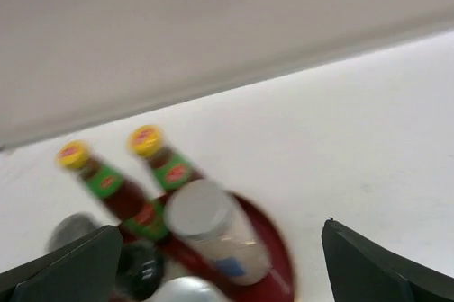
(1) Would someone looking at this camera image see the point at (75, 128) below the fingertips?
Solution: No.
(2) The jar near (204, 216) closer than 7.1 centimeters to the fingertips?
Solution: No.
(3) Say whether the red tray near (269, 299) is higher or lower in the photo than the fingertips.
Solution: Lower.
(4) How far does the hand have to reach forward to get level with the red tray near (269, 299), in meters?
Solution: Approx. 0.077 meters.
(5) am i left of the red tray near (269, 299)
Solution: Yes.
